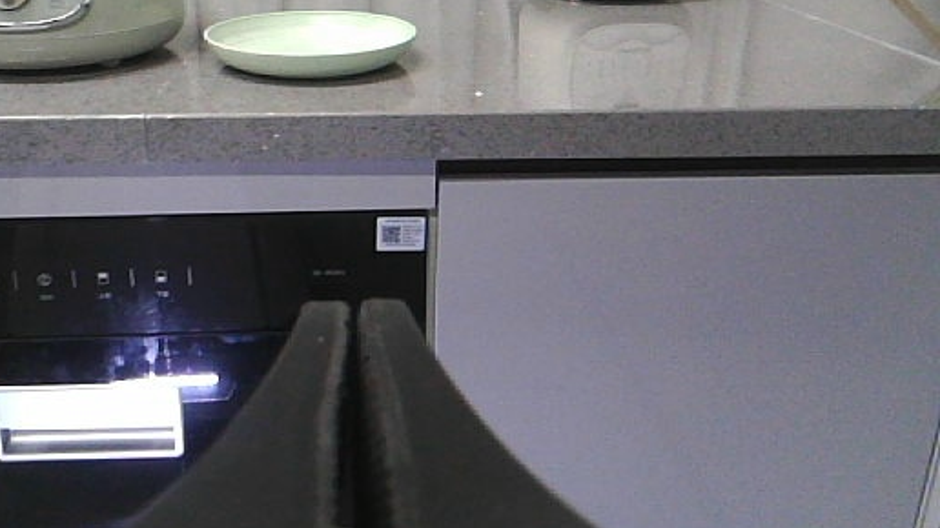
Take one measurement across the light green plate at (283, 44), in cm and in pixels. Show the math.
Actual size ≈ 18.6 cm
Opposite edges: (208, 44), (408, 44)
Size in the image = 408 - 208 = 200 px
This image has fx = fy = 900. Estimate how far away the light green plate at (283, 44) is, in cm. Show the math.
Depth = focal length * actual size / size in the image = 900 * 18.6 / 200 = 83.7 cm
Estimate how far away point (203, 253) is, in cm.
75.8
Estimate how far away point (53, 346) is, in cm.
78.0
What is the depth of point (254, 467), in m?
0.076
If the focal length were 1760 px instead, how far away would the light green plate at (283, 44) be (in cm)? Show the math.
Depth = focal length * actual size / size in the image = 1760 * 18.6 / 200 = 163.7 cm
